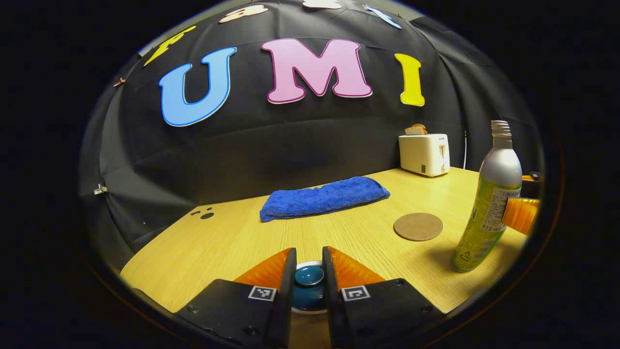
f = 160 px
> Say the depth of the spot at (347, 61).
I'd say 40.4 cm.
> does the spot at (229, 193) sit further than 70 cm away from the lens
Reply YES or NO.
NO
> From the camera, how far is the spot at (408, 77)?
It's roughly 45.1 cm from the lens.
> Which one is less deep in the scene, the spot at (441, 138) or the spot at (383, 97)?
The nearer one is the spot at (441, 138).
